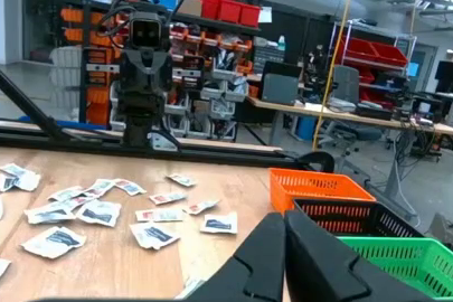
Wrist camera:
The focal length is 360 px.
Q: lateral offset of the small white sachet at (57, 239) from the end effector's fingertips. (in cm) Tell me briefly.

Maybe 22.5 cm to the left.

how far forward must the claw go to be level with the small white sachet at (57, 239)
(in cm) Tell me briefly.

Estimated 25.7 cm.

In the wrist camera, up or down from the end effector centerline, how far is the small white sachet at (57, 239)? (in cm) Tell me briefly.

Approximately 16.9 cm down.

